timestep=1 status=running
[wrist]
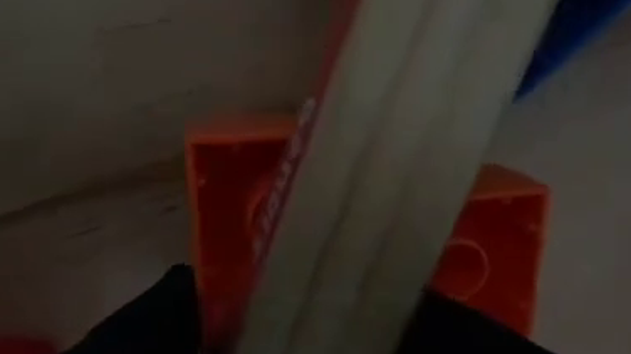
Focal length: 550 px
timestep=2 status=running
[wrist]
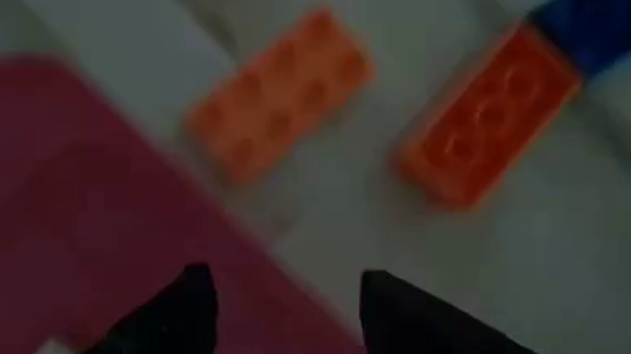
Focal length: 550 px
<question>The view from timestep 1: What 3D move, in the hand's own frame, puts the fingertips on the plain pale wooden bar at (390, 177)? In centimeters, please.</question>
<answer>Looks like 1.0 centimeters to the right, 3.2 centimeters up and 2.5 centimeters back.</answer>
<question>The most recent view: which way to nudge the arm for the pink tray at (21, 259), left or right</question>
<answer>Pretty sure it's left.</answer>
